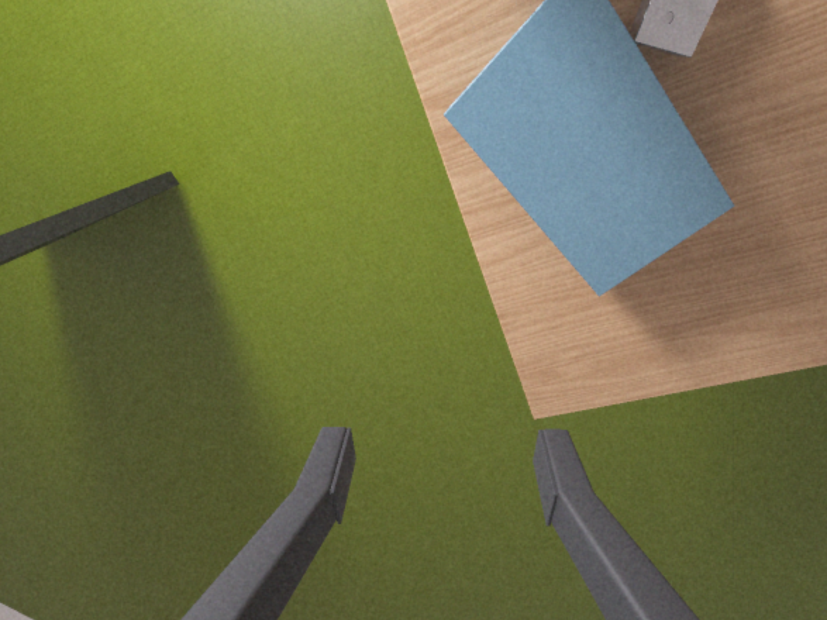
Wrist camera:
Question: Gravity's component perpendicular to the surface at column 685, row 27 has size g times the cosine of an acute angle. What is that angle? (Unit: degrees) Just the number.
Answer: 0

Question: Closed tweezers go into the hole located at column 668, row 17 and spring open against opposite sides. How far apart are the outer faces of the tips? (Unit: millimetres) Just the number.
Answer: 8

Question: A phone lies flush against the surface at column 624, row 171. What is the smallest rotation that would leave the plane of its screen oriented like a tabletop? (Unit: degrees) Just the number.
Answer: 0

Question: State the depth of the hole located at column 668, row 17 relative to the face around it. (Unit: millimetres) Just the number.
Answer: 3

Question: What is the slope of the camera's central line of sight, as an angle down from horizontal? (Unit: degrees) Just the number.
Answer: 58

